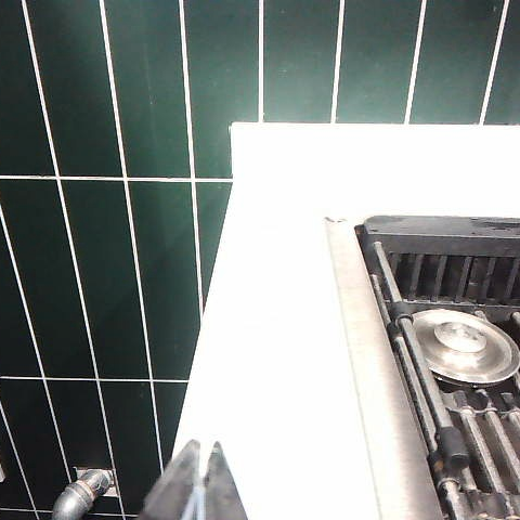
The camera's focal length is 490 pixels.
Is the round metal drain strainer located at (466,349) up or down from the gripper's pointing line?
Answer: Down
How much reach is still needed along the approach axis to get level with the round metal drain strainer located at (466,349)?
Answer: 9 inches
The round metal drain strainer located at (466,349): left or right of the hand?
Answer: Right
